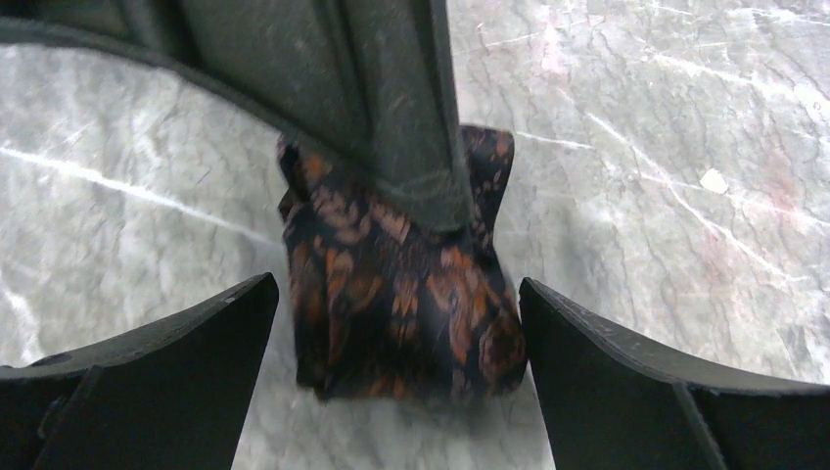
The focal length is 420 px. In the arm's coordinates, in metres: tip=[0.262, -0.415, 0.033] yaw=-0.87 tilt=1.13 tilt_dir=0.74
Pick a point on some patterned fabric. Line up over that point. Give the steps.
Patterned fabric: at (407, 328)
Going straight down, the gripper lands at: (396, 287)
Offset right in the image ≈ 0.007 m
Offset up in the image ≈ -0.015 m
Image right, in the arm's axes = (cos(yaw), sin(yaw)) = (cos(-0.87), sin(-0.87)) = (0.645, -0.764)
Image up, in the arm's axes = (-sin(yaw), cos(yaw)) = (0.764, 0.645)
Move = offset right × image right + offset up × image up = 0.007 × (0.645, -0.764) + (-0.015) × (0.764, 0.645) = (-0.007, -0.015) m
Goal = tip + move = (0.262, -0.415) + (-0.007, -0.015) = (0.255, -0.430) m
Length of the move = √((-0.007)² + (-0.015)²) = 0.017 m
Lined up before moving (within 0.02 m)? 0.017 < 0.02, so yes
